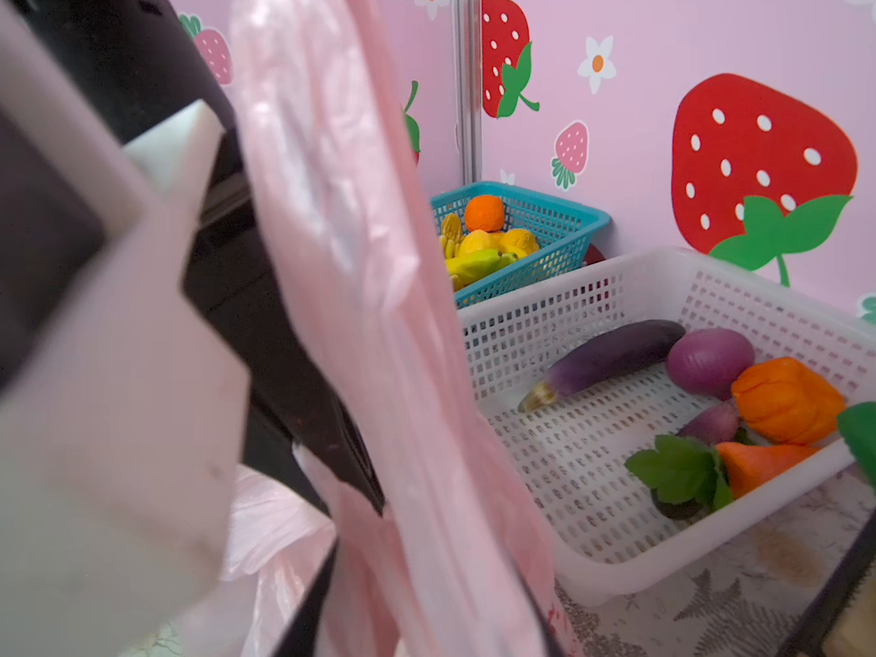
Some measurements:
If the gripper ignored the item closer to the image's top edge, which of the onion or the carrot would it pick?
the carrot
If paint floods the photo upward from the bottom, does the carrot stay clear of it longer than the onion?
no
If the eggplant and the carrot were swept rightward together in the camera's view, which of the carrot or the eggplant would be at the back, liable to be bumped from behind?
the eggplant
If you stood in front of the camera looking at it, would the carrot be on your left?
yes
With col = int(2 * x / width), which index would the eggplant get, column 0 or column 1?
column 1
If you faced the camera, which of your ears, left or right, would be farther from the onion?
right
